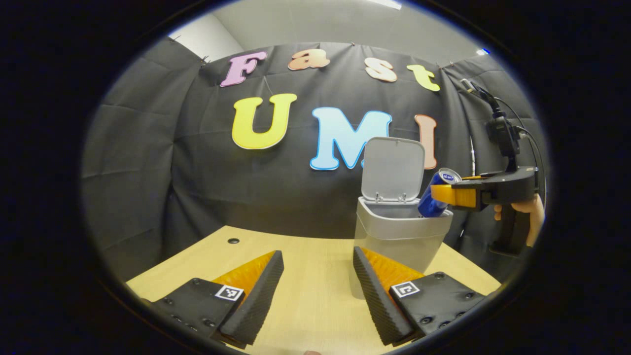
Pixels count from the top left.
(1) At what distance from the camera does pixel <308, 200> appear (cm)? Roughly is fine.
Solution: Pixel <308, 200> sits about 78 cm away.
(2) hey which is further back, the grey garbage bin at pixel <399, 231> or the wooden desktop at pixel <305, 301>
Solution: The wooden desktop.
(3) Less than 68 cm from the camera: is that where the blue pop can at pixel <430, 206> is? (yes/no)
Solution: yes
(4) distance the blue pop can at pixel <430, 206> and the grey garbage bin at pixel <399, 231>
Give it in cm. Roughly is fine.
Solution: Around 10 cm.
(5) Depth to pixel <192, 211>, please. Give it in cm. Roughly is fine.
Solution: Maybe 83 cm.
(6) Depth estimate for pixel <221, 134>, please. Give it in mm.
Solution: 773 mm.
